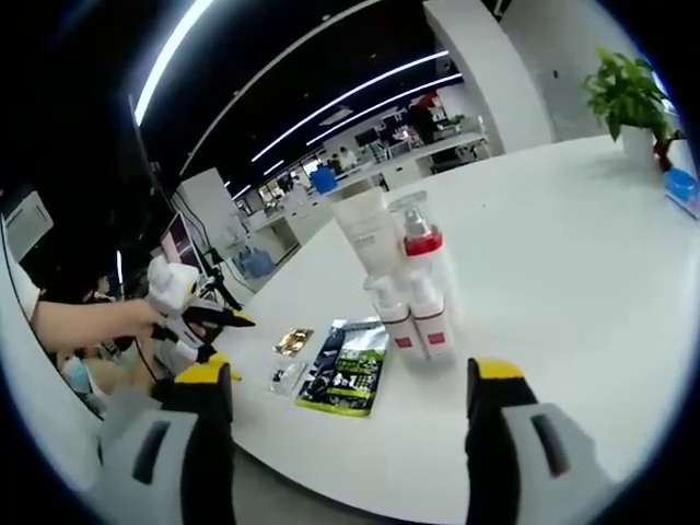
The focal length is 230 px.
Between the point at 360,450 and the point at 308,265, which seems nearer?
the point at 360,450

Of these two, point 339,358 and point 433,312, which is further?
point 339,358

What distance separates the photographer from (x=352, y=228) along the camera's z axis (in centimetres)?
23.0

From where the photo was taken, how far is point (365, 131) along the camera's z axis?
4.556 metres

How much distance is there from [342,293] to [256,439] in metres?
0.315

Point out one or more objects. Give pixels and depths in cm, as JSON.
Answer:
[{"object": "pouch", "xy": [348, 372], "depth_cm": 26.7}, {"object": "bottles", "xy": [433, 324], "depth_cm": 18.5}]

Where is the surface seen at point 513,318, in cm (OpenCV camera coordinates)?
(19.0, 6.6, 20.8)

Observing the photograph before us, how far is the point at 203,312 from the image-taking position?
1.012 feet

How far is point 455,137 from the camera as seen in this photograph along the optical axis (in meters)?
2.718

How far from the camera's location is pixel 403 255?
0.731 ft

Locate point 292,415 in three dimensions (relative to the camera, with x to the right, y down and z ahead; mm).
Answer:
(-70, 196, 240)

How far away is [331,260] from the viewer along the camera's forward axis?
65.1 centimetres

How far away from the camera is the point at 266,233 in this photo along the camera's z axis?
3.663 metres

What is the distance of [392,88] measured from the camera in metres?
3.942

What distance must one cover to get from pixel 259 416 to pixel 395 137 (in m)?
4.801

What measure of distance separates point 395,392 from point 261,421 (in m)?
0.190

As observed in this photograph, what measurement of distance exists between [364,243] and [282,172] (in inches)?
209.68

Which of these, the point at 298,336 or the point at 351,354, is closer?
the point at 351,354
